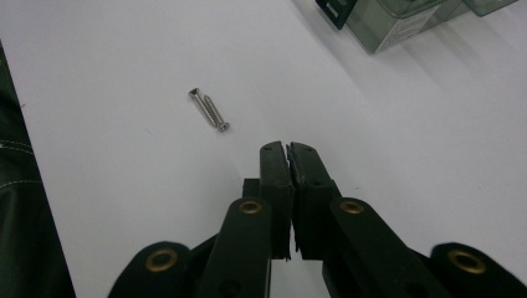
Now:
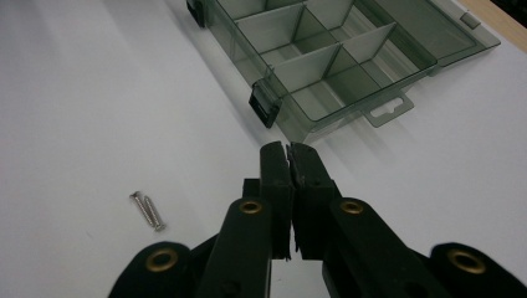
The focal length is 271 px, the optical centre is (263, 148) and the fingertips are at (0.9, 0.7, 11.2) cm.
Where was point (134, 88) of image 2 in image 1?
out of view
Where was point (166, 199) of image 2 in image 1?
[228, 99]
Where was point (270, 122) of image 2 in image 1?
[341, 21]
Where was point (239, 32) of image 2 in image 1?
out of view
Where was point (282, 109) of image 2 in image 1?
[361, 0]
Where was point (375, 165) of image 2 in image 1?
[464, 76]
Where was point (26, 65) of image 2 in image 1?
out of view
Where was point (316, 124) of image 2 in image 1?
[406, 10]
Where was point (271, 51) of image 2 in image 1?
out of view
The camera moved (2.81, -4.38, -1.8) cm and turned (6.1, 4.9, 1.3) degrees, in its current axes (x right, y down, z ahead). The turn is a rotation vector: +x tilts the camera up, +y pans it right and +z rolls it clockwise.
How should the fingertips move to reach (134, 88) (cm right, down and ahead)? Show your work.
In image 1: out of view, so can't triangulate
Depth by eye ≈ 20.8 cm
Right of the camera = (x - centre x) · depth / focal length = (134 - 263) · 20.8 / 271 = -9.9 cm
Down from the camera = (y - centre y) · depth / focal length = (88 - 148) · 20.8 / 271 = -4.6 cm
Offset = (right, down, depth) - fingertips = (-9.9, -4.6, 20.8) - (0.9, 0.7, 11.2) = (-10.8, -5.3, 9.6) cm
Would closing now pinch that exact spot? no
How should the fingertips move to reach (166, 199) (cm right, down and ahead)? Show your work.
In image 1: (228, 99)
Lens distortion: small
Without the rotation = (228, 99) rotated by (-6.1, -4.9, -1.3) degrees = (204, 129)
Shift in y = 129 - 199 = -70 px
Pixels from centre = 129 - 148 = -19 px
Depth = (focal length · move down - pixels from centre · move ahead) / shift = (271 · (-4.38) - (-19) · (-1.8)) / (-70) = (-1186.98 - 34.2) / (-70) = -1221.18 / (-70) = 17.4 cm
Right of the camera = (x - centre x) · depth / focal length = (166 - 263) · 17.4 / 271 = -6.2 cm
Down from the camera = (y - centre y) · depth / focal length = (199 - 148) · 17.4 / 271 = 3.3 cm
Offset = (right, down, depth) - fingertips = (-6.2, 3.3, 17.4) - (0.9, 0.7, 11.2) = (-7.1, 2.6, 6.2) cm
Would closing now pinch that exact spot? no
